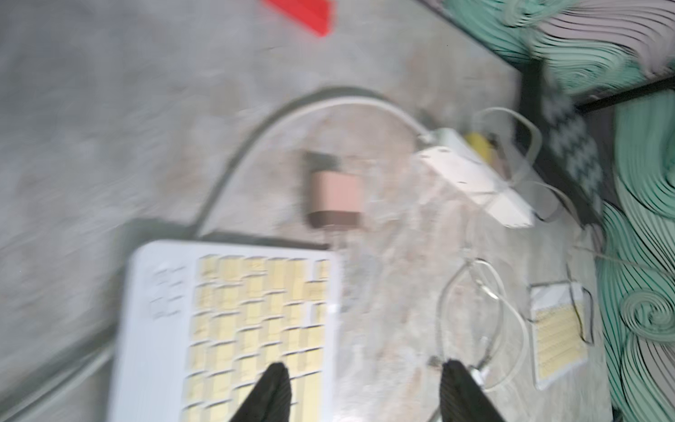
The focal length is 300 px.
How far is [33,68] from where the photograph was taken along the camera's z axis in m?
0.19

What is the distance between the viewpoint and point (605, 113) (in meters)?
0.74

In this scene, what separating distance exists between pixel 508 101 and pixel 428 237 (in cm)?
31.8

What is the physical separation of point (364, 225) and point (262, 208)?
0.319ft

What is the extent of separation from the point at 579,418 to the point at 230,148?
0.74m

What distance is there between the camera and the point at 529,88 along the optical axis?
0.54 metres

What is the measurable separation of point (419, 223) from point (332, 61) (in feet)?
0.60

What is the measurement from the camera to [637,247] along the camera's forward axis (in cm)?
69.2

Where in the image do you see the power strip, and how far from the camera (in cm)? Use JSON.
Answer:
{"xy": [461, 162], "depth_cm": 34.0}

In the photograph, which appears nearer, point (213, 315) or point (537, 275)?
point (213, 315)

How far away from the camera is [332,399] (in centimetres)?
26.1

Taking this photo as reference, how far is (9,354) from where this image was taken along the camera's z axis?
172mm

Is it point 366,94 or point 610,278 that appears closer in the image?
point 366,94

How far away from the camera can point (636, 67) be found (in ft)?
1.87

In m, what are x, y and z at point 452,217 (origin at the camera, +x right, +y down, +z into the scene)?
(0.145, 0.007, 0.372)

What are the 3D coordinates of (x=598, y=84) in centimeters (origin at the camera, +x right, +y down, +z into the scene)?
(58.8, -26.7, 63.0)

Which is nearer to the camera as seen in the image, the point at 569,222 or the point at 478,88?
the point at 478,88

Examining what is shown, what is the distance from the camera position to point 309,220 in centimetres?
26.2
